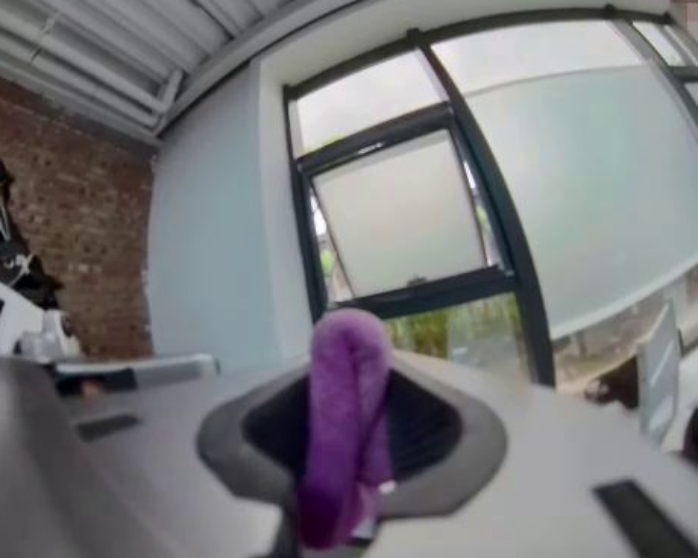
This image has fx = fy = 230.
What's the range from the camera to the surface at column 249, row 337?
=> Close to 85.0 cm.
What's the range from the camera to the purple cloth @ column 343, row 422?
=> Close to 8.5 cm.
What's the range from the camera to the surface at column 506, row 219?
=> Close to 72.0 cm.
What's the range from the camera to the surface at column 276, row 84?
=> Close to 108.4 cm.
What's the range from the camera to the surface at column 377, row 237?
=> Close to 119.2 cm.
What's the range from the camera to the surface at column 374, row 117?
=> Close to 103.7 cm.
